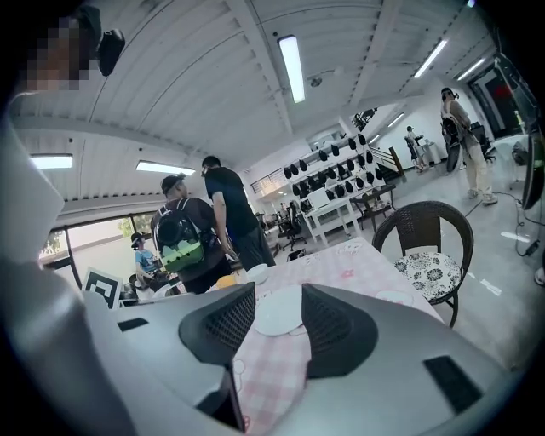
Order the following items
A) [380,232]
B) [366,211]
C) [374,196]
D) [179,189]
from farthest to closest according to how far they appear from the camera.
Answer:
[366,211]
[374,196]
[179,189]
[380,232]

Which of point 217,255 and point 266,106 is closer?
point 217,255

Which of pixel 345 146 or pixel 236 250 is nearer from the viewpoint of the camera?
pixel 236 250

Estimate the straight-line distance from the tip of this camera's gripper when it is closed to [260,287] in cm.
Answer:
37.4

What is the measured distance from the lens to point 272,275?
1.579 feet

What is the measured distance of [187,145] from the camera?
2.062 meters

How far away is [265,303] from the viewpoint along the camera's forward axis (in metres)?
0.324

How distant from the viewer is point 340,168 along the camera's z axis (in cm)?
259.8

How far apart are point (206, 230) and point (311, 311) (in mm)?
1025

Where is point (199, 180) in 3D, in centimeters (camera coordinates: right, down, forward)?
(-236.3, -126.0, 357.6)

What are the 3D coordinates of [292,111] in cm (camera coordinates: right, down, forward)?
(38.3, -248.9, 239.8)

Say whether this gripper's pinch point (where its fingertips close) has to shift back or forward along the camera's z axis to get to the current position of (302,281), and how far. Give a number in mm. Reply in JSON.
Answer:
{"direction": "forward", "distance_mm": 250}

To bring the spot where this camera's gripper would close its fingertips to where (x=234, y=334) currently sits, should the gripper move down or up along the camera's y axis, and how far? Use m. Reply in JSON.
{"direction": "down", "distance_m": 0.026}

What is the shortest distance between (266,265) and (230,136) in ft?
9.907

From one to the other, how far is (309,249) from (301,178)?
62.44 inches

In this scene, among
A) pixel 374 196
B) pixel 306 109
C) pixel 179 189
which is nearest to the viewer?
pixel 179 189

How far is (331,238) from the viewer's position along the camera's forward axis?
2507 mm

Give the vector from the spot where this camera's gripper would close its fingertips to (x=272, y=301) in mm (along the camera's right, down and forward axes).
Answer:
(-3, 167, 212)

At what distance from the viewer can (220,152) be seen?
286.3 cm

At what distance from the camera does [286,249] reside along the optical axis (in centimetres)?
321.9

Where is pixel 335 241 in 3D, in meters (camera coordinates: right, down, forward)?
(1.151, 0.383, 2.316)

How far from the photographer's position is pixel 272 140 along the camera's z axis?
333.3cm

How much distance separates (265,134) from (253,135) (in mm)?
346

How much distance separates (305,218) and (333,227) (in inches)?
25.46

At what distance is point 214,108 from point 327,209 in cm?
241.8

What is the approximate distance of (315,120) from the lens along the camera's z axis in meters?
2.963

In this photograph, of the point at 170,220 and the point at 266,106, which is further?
the point at 266,106
